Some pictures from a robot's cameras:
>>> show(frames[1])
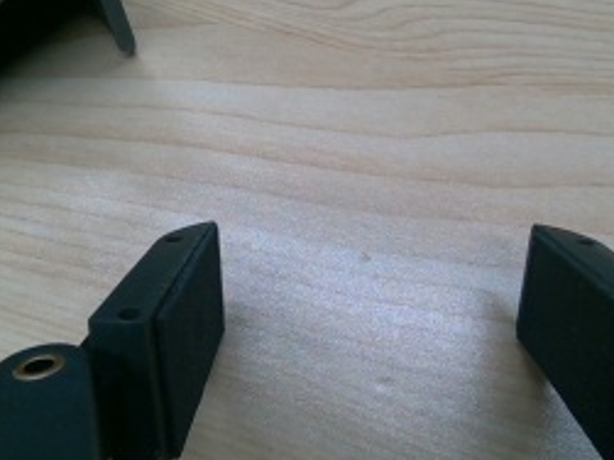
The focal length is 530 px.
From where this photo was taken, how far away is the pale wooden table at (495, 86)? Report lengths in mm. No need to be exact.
139mm
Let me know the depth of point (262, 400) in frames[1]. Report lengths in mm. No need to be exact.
101mm
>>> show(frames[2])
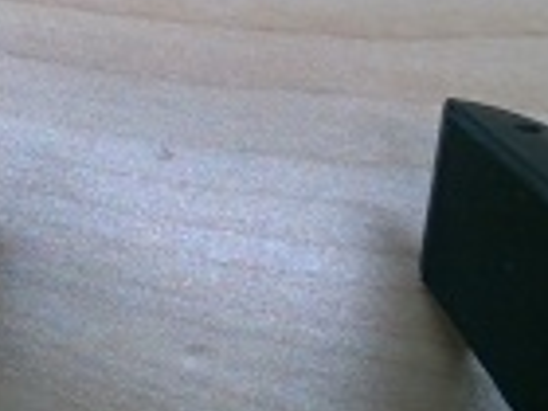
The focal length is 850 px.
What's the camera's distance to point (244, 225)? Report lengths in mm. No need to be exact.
112mm
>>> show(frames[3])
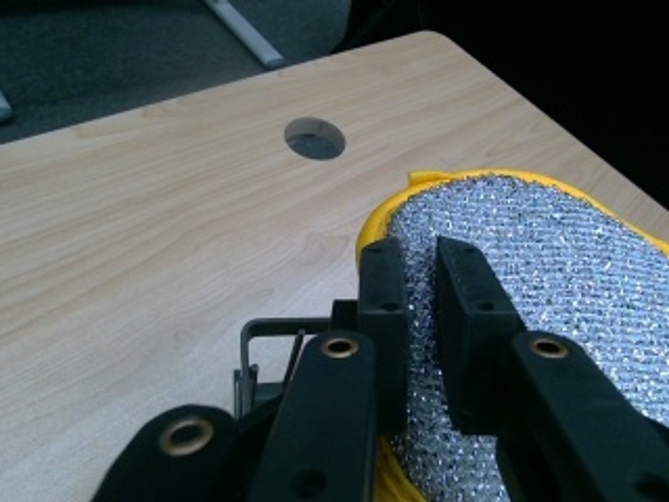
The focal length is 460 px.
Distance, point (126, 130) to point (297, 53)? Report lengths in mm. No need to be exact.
1348mm
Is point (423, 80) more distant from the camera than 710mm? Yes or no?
no
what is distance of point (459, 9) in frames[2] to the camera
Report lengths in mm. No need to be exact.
132mm
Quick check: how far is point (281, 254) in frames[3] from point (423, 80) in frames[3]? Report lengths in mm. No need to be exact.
261mm
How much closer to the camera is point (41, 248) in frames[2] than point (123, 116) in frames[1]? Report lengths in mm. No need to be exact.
32mm
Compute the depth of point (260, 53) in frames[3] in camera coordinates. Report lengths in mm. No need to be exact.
1453mm
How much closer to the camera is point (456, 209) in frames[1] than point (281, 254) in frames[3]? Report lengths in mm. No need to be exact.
179mm
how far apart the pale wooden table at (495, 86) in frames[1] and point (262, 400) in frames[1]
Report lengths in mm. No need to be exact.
98mm
